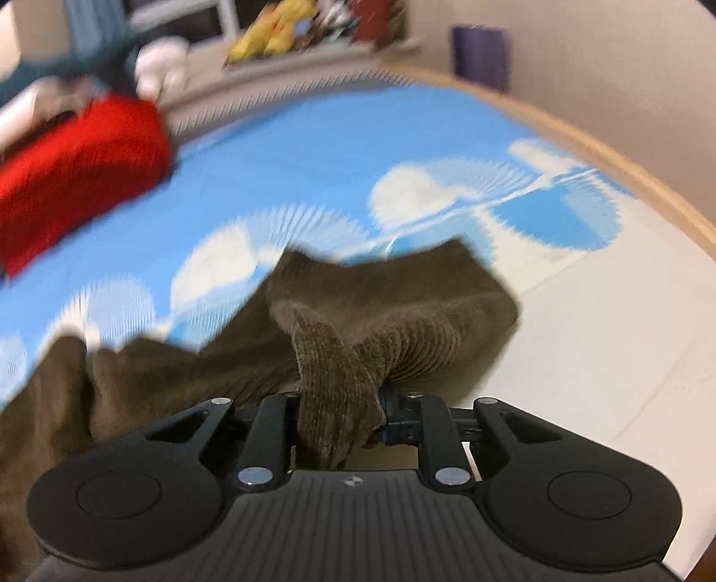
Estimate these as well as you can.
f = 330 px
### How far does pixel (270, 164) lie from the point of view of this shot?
around 618 mm

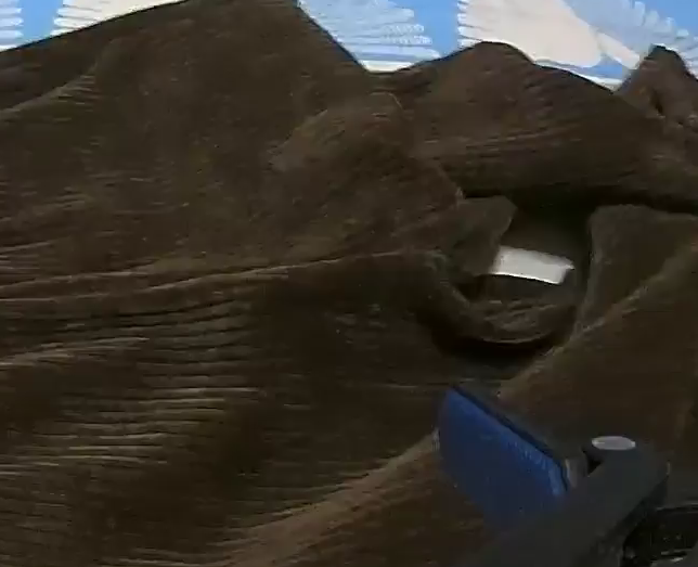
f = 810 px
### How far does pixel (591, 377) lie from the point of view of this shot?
around 349 mm

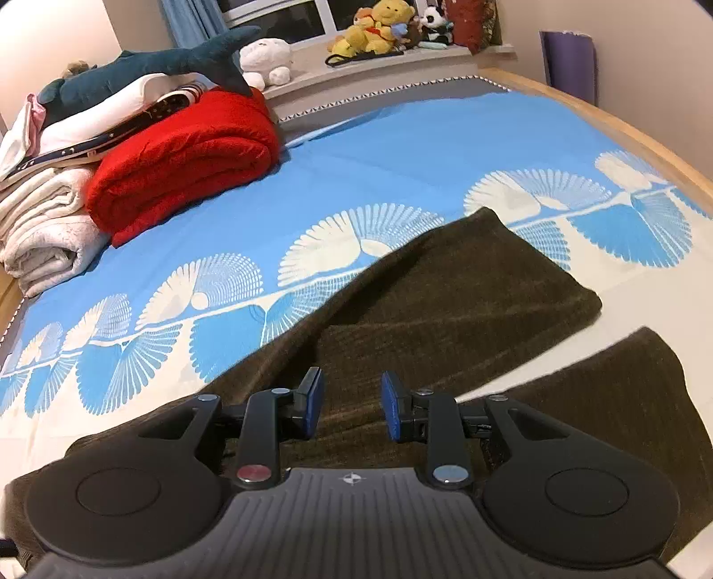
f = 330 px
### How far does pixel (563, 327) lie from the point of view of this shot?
around 314 mm

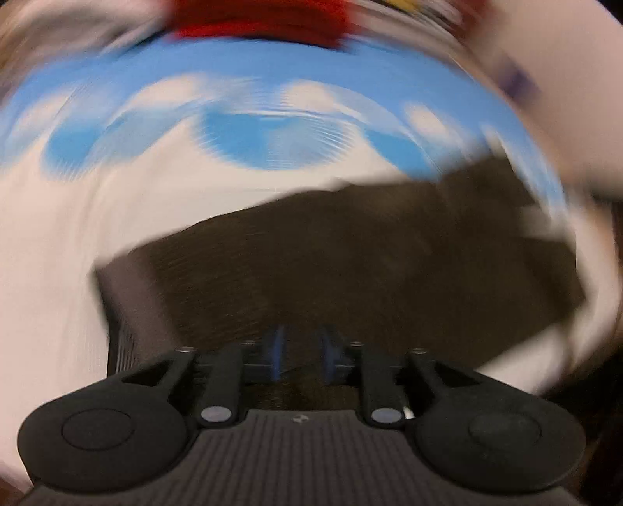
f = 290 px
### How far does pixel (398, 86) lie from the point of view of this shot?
around 686 mm

